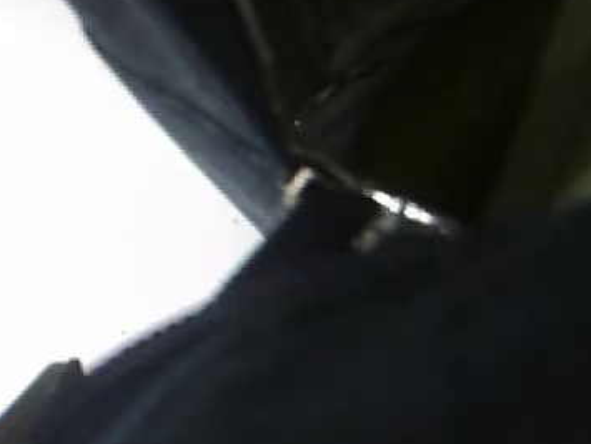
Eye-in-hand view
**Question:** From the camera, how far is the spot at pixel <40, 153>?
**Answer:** roughly 257 mm

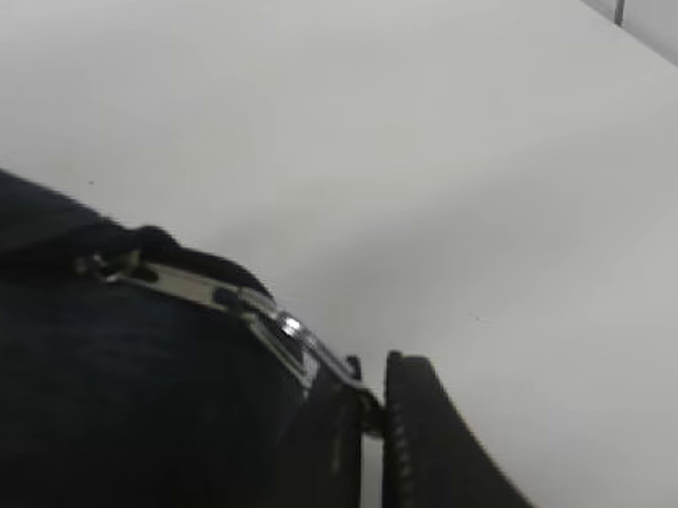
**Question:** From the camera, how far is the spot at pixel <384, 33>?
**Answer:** roughly 460 mm

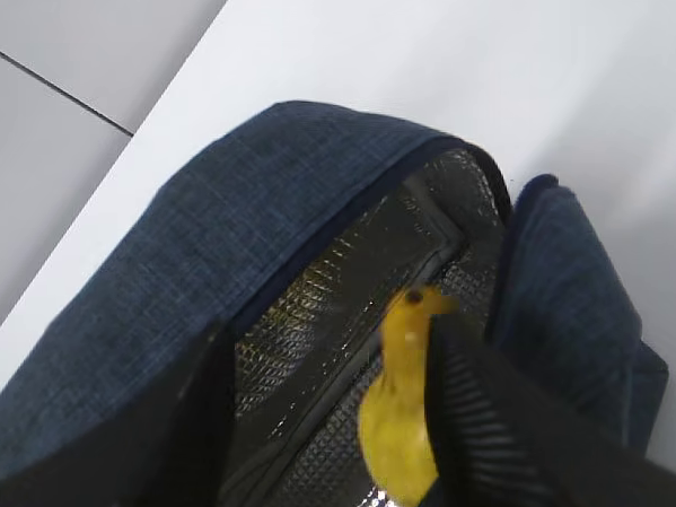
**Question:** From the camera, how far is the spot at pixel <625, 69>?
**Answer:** roughly 328 mm

